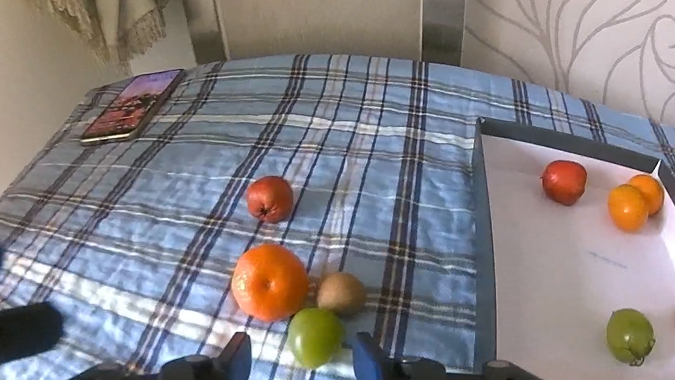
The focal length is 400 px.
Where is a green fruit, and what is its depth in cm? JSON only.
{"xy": [629, 329], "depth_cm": 15.0}
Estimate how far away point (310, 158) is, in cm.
31.6
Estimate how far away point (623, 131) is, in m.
0.308
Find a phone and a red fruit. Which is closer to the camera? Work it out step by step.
Phone: at (125, 117), depth: about 40.3 cm
Red fruit: at (269, 195), depth: about 25.2 cm
Depths: 25.2 < 40.3
Closer: red fruit
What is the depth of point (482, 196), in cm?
21.8
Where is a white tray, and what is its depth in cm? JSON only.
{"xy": [566, 266], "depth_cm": 21.2}
